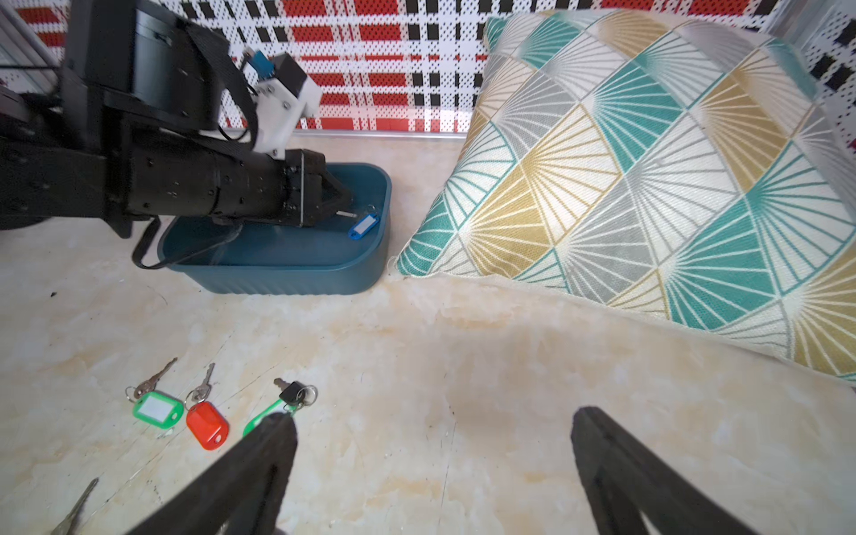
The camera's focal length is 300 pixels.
Input: How deep is the bright green plastic tag at x=158, y=409 relative to the fingertips, in the gripper's pointing direction? Roughly is fine.
Output: around 13 centimeters
Input: Do I correct left or right to get aligned with the red oblong plastic tag at x=209, y=426?
Output: left
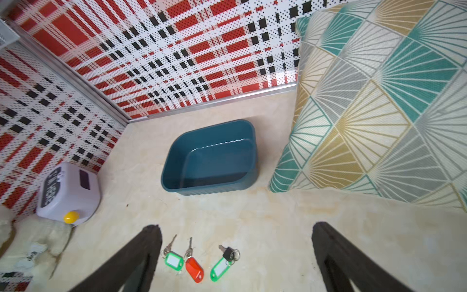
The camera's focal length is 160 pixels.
Input: How deep is the red oblong plastic tag at x=193, y=268 relative to the fingertips, in the gripper's pointing direction? Roughly is fine.
Output: around 13 centimeters
Input: Do I correct left or right to get aligned with the bright green plastic tag at x=174, y=260?
Output: left
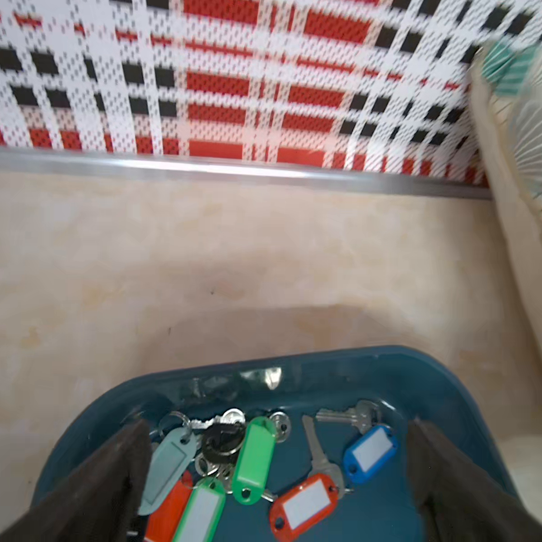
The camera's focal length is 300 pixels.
Input: How deep is the blue tag at x=368, y=454 relative to the fingertips, in the gripper's pointing direction? Roughly is fine.
Output: around 8 centimeters
Input: Do I correct left or right to get aligned with the grey key at x=362, y=416?
Output: right
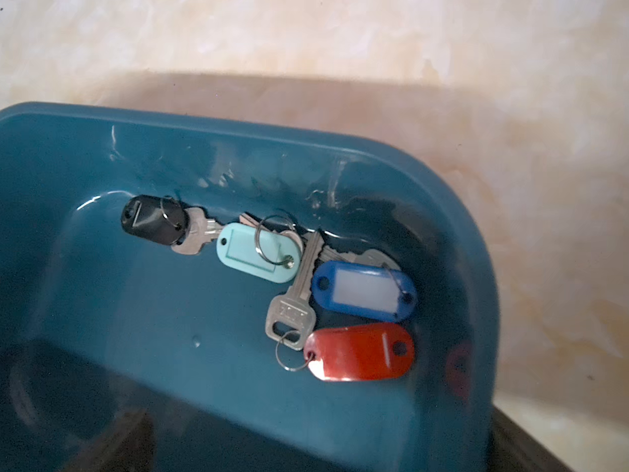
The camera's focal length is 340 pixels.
Input: How deep is the black-tagged key at x=153, y=217 relative to the fingertips, in the gripper's pointing direction? Roughly is fine.
Output: around 11 centimeters
Input: Do I correct left or right to get aligned with the red tag at x=363, y=353?
Output: right
